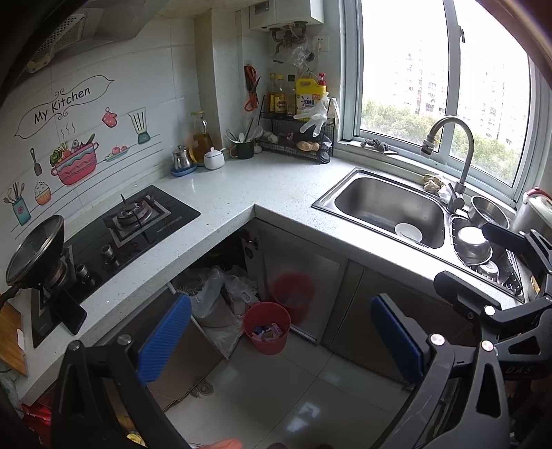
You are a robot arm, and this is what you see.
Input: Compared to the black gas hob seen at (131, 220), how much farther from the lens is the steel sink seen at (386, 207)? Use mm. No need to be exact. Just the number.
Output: 246
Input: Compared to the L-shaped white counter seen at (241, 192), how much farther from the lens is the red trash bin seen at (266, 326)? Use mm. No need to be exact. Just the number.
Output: 354
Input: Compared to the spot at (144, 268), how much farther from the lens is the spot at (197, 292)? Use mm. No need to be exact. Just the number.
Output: 244
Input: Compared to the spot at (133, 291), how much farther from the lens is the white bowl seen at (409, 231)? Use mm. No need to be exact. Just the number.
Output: 333
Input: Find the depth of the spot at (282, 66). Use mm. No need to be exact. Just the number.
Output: 783
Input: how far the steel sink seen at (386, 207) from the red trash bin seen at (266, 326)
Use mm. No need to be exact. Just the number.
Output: 831
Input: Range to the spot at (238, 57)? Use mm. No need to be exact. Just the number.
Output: 712
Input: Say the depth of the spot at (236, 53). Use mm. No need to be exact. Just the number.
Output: 692
